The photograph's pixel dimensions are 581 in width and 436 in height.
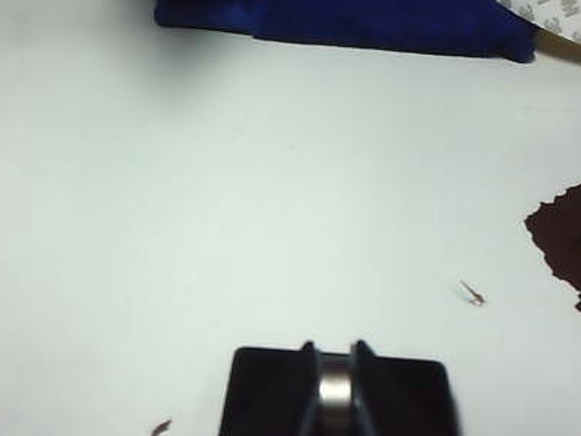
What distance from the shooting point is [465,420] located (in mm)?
180

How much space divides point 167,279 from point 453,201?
112 mm

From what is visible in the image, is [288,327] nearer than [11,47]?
Yes

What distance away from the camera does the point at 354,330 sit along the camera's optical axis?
7.95 inches

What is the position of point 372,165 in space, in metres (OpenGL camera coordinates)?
(0.033, 0.021, -0.264)

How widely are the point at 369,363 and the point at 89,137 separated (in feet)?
0.671

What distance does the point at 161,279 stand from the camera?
0.209 meters

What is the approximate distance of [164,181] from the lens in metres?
0.245

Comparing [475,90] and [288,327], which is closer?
[288,327]

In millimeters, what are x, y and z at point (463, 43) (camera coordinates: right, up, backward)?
(91, 92, -346)

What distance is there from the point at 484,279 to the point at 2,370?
0.147 meters

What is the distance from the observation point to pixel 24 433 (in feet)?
0.552

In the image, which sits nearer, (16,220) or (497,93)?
(16,220)

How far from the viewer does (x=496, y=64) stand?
0.340 meters

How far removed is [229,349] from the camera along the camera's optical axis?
0.630 feet

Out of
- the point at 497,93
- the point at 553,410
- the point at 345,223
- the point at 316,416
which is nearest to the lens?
the point at 316,416

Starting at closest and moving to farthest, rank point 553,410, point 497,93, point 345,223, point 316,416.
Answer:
point 316,416, point 553,410, point 345,223, point 497,93

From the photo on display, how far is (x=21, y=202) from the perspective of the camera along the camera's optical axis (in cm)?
23.8

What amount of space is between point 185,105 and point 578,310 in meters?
0.177

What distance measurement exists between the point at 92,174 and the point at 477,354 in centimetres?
15.0

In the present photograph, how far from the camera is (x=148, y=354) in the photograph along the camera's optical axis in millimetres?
188

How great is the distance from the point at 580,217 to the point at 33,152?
0.212m

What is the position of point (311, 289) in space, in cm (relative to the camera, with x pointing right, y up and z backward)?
(0.7, -2.2, -21.2)
